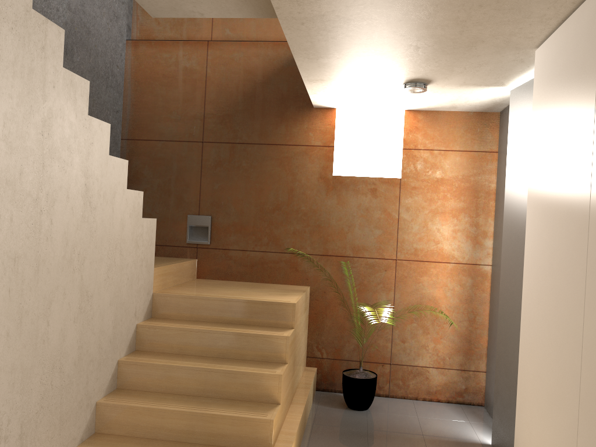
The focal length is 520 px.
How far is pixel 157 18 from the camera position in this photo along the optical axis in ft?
16.1

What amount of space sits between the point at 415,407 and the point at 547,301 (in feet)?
7.22

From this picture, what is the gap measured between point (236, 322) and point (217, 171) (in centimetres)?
161

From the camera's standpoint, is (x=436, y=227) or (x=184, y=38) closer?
(x=436, y=227)

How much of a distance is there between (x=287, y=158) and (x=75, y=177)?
227cm

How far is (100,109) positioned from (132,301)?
6.29 ft

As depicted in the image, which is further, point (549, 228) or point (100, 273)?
point (100, 273)

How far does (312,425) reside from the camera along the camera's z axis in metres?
3.82

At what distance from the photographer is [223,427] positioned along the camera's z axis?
291cm

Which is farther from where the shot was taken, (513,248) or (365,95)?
(365,95)

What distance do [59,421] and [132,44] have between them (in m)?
3.48

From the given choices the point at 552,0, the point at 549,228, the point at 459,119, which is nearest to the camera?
the point at 552,0

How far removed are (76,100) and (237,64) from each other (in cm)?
229

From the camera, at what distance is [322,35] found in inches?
112

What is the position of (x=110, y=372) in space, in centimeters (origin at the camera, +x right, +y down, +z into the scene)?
(-115, 91, 317)

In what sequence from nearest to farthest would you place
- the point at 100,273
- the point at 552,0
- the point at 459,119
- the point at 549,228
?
the point at 552,0, the point at 549,228, the point at 100,273, the point at 459,119

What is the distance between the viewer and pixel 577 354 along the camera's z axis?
83.0 inches

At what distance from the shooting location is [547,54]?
8.73 feet

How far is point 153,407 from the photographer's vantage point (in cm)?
297

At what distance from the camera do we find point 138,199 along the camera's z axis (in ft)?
11.3

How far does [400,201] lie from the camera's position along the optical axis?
4.52 m

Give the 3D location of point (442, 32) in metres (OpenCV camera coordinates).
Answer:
(0.75, -1.00, 2.70)

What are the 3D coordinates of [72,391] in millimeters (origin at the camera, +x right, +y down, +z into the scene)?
(-1200, 893, 2746)
